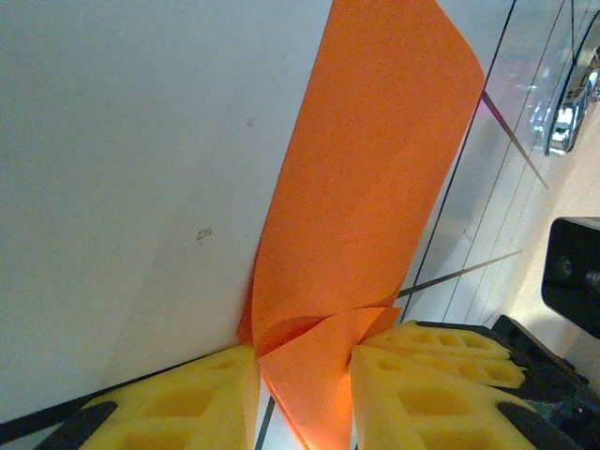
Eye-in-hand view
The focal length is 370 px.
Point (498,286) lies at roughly 0.484 meters from the camera.
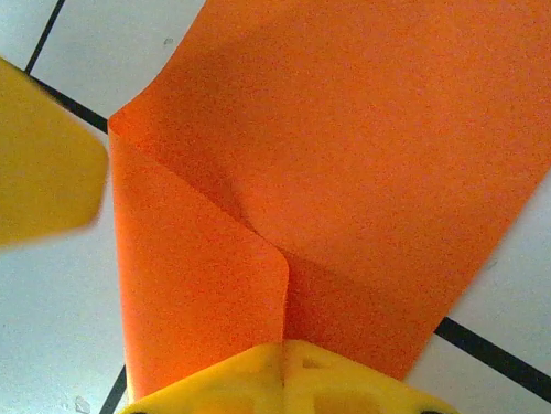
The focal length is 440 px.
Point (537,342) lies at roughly 0.078 meters from the camera.
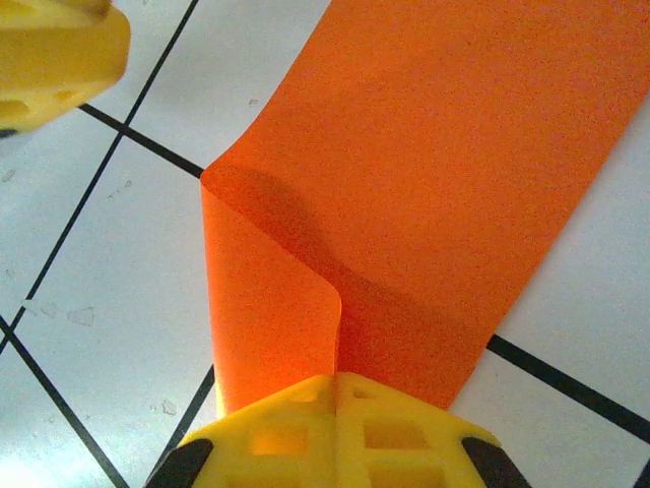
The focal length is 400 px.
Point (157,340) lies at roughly 0.136 meters from the camera.
